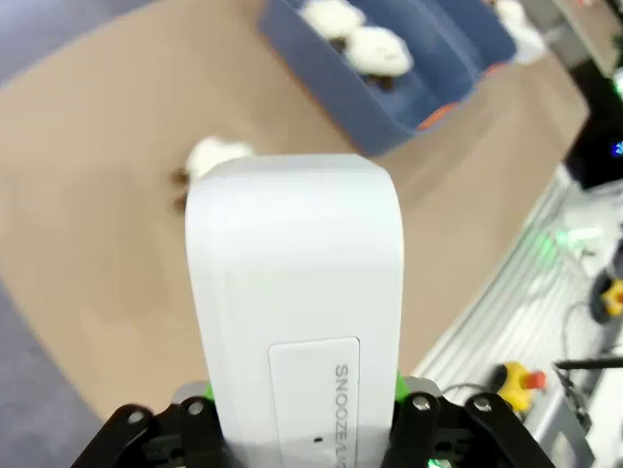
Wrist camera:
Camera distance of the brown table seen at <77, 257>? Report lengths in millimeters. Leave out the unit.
354
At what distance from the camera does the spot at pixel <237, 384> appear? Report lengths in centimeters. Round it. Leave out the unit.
9
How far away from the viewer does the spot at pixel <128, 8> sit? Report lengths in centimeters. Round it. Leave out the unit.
136
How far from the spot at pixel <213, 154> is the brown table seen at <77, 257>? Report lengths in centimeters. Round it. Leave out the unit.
18
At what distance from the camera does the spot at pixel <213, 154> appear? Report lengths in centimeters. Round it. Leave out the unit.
39
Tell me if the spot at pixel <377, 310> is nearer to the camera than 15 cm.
Yes.
